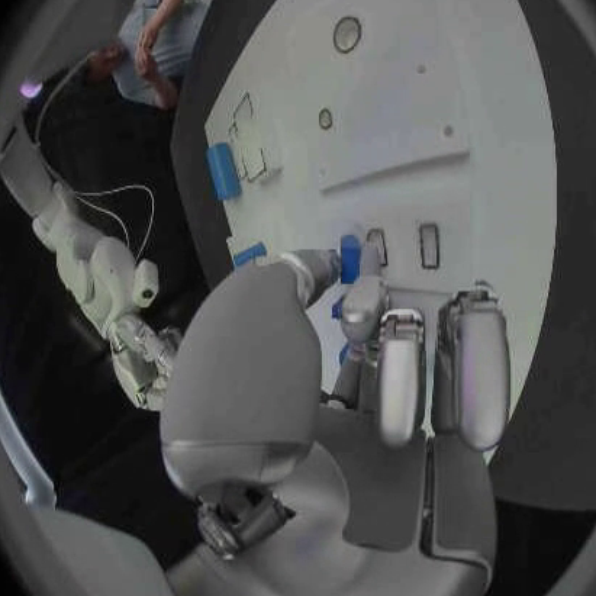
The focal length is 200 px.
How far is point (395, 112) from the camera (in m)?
0.09
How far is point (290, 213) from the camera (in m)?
0.19
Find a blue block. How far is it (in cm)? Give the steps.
Position in the image: (221, 161)
Edges: (216, 144), (230, 197)
Span in pixels = √((230 - 216)² + (197 - 144)²) = 55 px
Physical span ≈ 6.3 cm
Depth = focal length × physical span / span in pixels = 200 × 6.3 / 55 = 22.9 cm
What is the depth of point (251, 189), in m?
0.22
